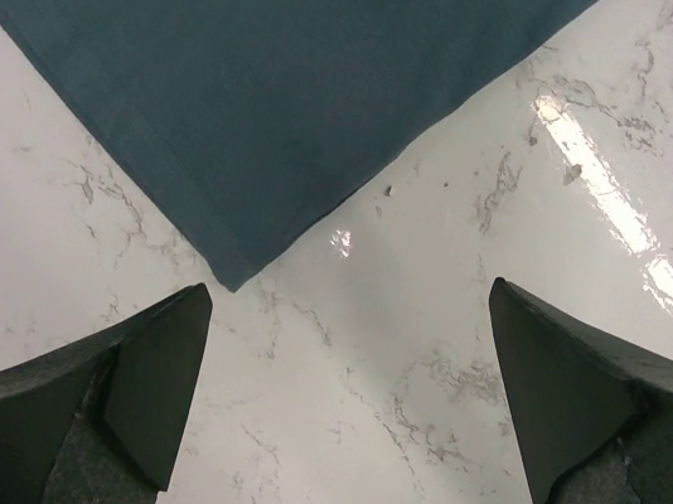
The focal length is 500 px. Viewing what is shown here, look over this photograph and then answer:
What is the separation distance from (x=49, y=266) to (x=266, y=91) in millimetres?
151

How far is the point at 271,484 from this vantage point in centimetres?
27.6

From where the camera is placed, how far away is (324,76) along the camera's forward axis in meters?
0.233

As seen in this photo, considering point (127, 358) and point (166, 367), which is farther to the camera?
point (166, 367)

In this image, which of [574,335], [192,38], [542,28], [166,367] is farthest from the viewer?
[192,38]

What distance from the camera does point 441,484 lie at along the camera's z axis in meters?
0.264

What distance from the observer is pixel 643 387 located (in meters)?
0.072

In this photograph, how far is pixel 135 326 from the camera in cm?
10.9

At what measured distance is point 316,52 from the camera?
0.759ft

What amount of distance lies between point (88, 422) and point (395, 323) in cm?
18.1

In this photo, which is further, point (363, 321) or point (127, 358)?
point (363, 321)

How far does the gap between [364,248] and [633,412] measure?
0.584ft

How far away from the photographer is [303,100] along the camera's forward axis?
0.236 m

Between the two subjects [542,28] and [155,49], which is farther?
[155,49]

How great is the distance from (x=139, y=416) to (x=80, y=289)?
19.2 centimetres

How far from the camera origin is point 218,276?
25.4cm

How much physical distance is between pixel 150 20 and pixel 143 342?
19.4 cm

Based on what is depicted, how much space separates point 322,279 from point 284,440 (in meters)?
0.092

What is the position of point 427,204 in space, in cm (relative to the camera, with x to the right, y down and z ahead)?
(4.4, -2.3, 23.9)

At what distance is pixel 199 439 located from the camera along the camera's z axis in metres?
0.277

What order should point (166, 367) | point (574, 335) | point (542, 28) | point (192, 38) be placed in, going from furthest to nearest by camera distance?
point (192, 38) > point (542, 28) > point (166, 367) > point (574, 335)

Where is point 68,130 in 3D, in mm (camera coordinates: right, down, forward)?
(-138, -63, 255)

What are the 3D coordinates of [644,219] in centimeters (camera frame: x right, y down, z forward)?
(14.6, -1.5, 22.7)
